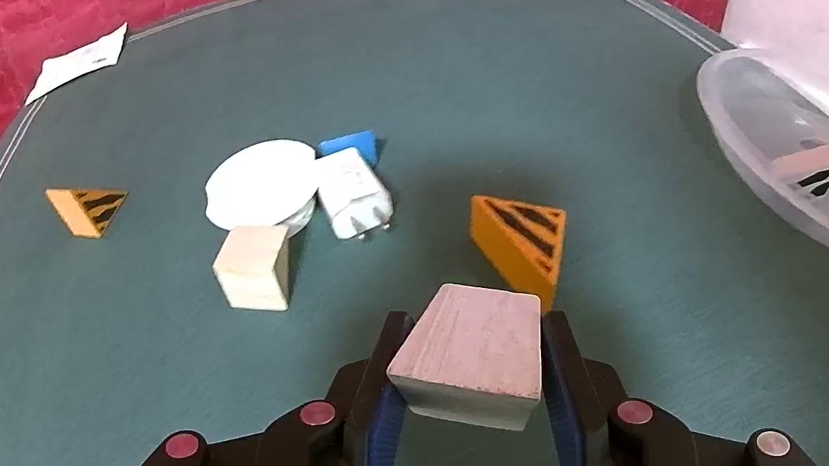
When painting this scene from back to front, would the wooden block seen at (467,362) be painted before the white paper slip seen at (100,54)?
no
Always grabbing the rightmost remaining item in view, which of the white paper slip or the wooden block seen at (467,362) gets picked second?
the white paper slip
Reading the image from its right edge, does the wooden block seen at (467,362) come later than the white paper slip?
no
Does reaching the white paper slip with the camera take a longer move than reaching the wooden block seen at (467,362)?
yes
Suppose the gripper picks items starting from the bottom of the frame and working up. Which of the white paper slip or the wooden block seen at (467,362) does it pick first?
the wooden block
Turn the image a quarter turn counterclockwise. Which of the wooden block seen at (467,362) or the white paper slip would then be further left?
the white paper slip
